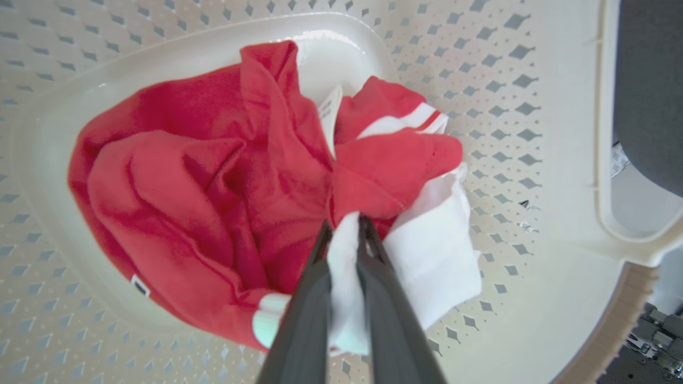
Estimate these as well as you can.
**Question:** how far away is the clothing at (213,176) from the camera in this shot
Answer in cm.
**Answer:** Approximately 14.3 cm.

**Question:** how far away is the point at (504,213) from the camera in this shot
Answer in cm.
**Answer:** Approximately 13.9 cm.

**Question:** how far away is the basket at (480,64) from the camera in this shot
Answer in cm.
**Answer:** Approximately 11.7 cm.

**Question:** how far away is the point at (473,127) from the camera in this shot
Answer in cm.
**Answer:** Approximately 13.6 cm.

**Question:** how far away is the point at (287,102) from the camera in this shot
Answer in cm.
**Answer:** Approximately 14.1 cm.

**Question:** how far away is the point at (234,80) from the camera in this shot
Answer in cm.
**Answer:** Approximately 15.4 cm.

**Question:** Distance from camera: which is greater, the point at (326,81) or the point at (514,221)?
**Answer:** Farther: the point at (326,81)

